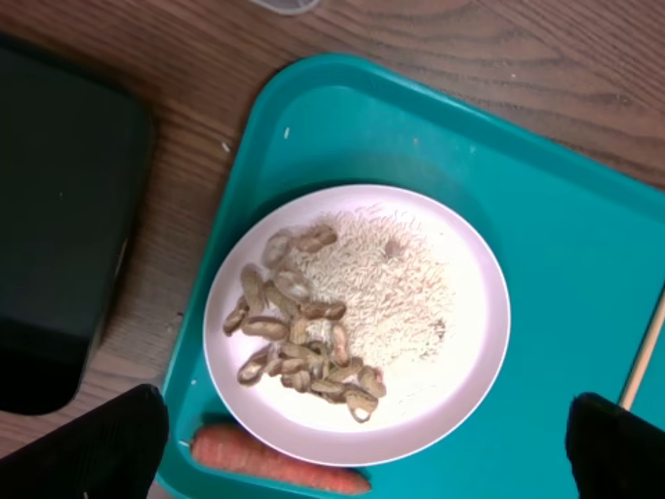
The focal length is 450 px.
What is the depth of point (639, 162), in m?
0.290
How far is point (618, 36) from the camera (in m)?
0.267
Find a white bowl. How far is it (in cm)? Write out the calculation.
Pixel: (306, 427)
Opposite edges: (204, 326), (509, 326)
Size in pixels = 509 - 204 = 305 px
Physical size: about 18.5 cm
Depth = focal length * physical size / size in pixels = 450 * 18.5 / 305 = 27.3 cm
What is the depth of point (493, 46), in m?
0.259
